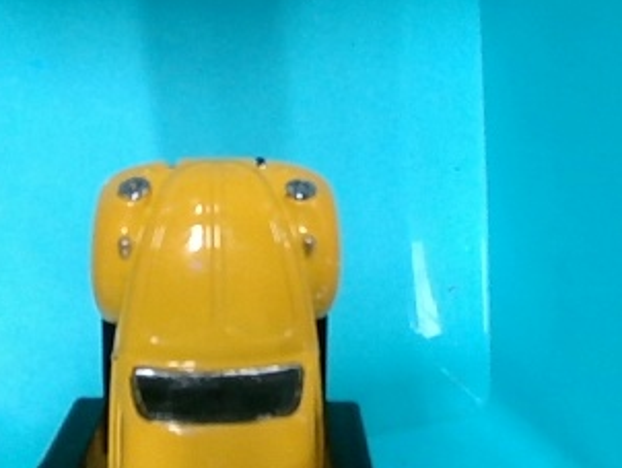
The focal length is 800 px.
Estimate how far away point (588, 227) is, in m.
0.281
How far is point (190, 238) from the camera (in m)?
0.138
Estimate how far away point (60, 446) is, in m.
0.138
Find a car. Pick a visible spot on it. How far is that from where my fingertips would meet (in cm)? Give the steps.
Where the fingertips would meet: at (220, 446), depth ≈ 16.4 cm
Car: at (211, 403), depth ≈ 12.9 cm
Forward = object depth − fingertip depth = 12.9 − 16.4 = -3.5 cm
Right of the fingertips ≈ 0.1 cm
Down from the fingertips ≈ -2.0 cm
Distance = √(forward² + right² + down²) = √((-3.5)² + 0.1² + (-2.0)²) = 4.0 cm
